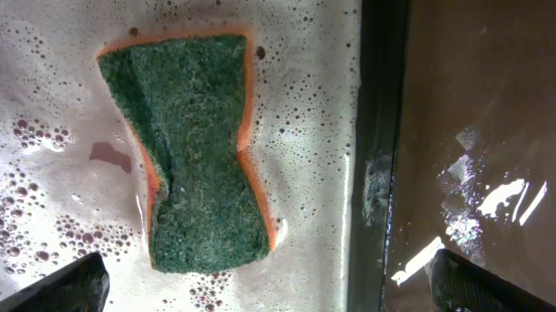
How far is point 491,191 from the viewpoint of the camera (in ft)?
0.527

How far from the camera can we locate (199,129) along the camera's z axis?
113 millimetres

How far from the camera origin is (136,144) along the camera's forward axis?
0.431 ft

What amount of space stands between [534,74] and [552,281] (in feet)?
0.386

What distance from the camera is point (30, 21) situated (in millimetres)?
115

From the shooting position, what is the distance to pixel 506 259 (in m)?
0.175

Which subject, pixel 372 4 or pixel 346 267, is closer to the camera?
pixel 372 4

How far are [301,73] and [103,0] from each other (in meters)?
0.077

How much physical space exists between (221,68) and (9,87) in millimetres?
85

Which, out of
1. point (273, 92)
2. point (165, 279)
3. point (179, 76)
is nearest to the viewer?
point (179, 76)

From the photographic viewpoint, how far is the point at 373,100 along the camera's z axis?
136 mm

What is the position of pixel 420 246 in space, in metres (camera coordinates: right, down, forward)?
(0.073, 0.046, 0.168)

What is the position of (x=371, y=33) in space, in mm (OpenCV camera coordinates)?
(36, -47, 127)

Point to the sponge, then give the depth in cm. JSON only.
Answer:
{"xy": [194, 153], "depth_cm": 11.5}

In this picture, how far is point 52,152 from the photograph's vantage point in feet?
0.427

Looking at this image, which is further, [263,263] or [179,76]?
[263,263]

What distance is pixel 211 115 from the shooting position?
0.112m

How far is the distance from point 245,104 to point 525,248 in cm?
16.6
